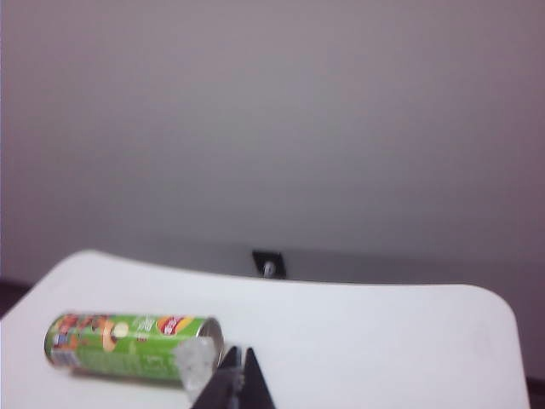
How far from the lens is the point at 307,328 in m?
0.49

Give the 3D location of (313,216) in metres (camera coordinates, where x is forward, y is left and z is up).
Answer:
(0.907, -0.085, -0.030)

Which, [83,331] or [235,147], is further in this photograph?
[235,147]

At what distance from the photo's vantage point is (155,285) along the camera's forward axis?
61.4 cm

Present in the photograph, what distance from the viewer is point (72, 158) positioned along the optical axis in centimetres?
107.5

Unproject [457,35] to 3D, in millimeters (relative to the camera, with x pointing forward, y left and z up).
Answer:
(595, -275, 256)

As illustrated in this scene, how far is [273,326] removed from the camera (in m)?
0.50

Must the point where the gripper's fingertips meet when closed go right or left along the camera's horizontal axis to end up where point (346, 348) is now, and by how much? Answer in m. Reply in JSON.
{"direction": "right", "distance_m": 0.089}

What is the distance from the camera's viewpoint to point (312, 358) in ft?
1.48

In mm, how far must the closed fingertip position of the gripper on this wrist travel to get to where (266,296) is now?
459

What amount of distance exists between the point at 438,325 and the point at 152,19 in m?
0.71

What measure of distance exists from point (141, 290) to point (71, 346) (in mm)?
153

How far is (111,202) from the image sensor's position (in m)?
1.14

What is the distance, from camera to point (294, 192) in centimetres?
88.5

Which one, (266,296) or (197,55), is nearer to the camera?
(266,296)

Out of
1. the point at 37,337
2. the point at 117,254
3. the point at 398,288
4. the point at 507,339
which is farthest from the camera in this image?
the point at 117,254

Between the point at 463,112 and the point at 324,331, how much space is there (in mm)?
443

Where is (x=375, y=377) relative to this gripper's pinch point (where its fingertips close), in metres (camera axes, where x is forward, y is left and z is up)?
(0.322, -0.115, -0.150)

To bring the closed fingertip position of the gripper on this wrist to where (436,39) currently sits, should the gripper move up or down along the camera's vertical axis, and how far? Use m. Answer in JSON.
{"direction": "up", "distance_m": 0.293}

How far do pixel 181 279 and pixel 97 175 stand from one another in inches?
24.38

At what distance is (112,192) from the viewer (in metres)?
1.11

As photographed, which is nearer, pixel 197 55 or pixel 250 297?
pixel 250 297

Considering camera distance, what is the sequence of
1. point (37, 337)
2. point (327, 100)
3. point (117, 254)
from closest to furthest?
point (37, 337)
point (327, 100)
point (117, 254)

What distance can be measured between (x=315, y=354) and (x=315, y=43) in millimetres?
503

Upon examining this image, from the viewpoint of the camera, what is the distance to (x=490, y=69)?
60.8 centimetres

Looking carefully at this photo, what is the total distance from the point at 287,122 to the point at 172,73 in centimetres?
26.1

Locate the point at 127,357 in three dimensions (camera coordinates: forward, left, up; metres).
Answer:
(0.446, 0.172, -0.177)
